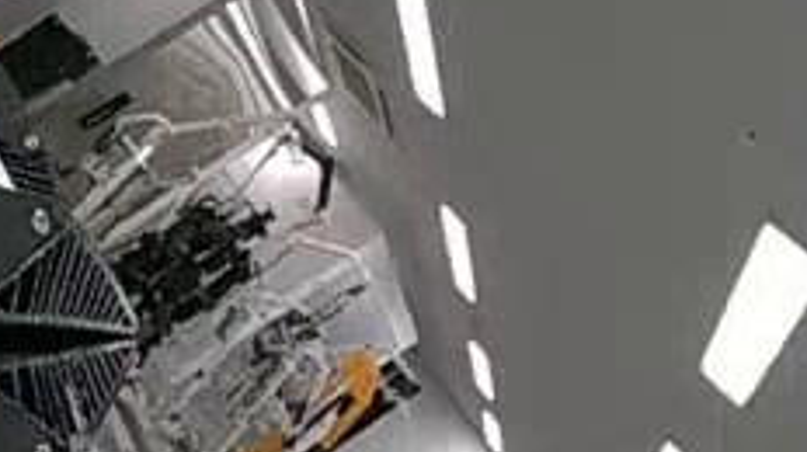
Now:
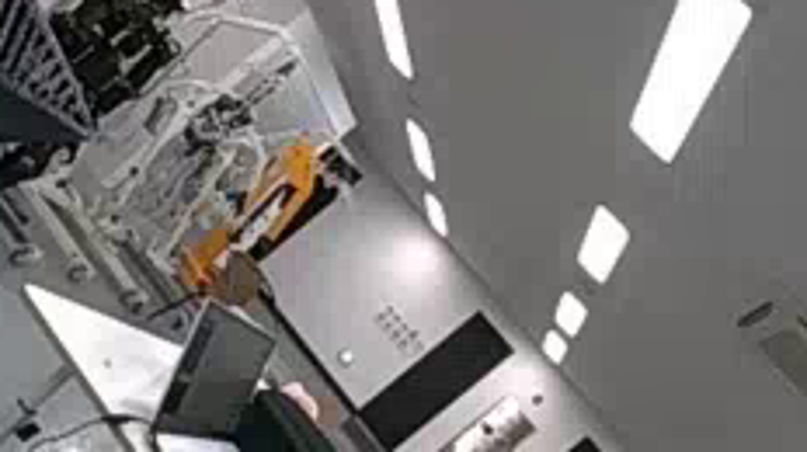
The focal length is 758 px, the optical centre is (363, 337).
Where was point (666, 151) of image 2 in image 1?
[738, 395]
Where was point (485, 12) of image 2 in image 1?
[551, 249]
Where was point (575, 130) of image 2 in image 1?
[641, 365]
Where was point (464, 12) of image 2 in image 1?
[531, 247]
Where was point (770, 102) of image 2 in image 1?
out of view
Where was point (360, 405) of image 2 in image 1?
out of view
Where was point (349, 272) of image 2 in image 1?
out of view
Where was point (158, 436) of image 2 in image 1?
out of view
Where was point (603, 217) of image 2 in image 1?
out of view
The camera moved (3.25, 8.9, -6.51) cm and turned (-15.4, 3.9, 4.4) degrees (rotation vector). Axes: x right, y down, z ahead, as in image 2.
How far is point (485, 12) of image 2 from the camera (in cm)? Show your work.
Match in image 1: (551, 249)
Lens distortion: small
Corrected for the turn = (551, 249) rotated by (15.4, -3.9, -4.4) degrees = (493, 20)
Shift in x = 493 − 485 = 8 px, too small to triangulate
Depth by eye ≈ 433.6 cm
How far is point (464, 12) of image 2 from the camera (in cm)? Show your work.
Match in image 1: (531, 247)
Lens distortion: small
Corrected for the turn = (531, 247) rotated by (15.4, -3.9, -4.4) degrees = (472, 19)
Shift in x = 472 − 464 = 8 px, too small to triangulate
Depth by eye ≈ 458.0 cm
